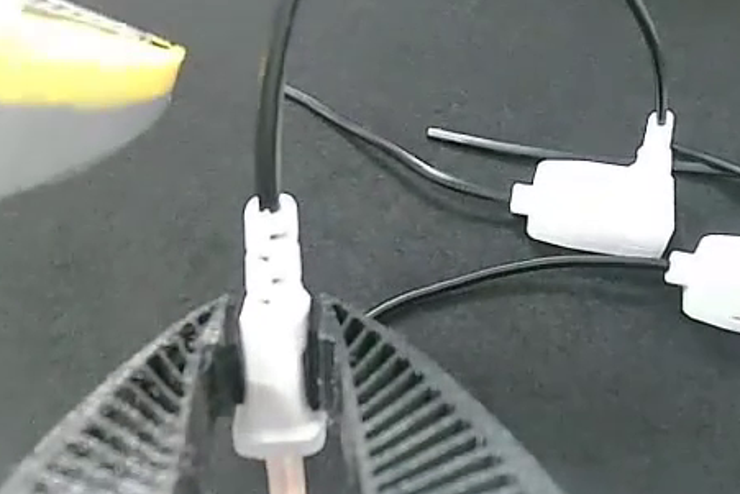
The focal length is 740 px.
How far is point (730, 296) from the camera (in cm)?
24.2
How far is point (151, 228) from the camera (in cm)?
30.3
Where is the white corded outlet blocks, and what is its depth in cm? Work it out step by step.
Position in the image: (599, 205)
Edge pixels: (514, 184), (673, 184)
Size in pixels = 673 − 514 = 159 px
Actual size ≈ 5.6 cm
Depth = focal length × actual size ÷ size in pixels = 740 × 5.6 ÷ 159 = 26.1 cm
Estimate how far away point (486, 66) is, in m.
0.352
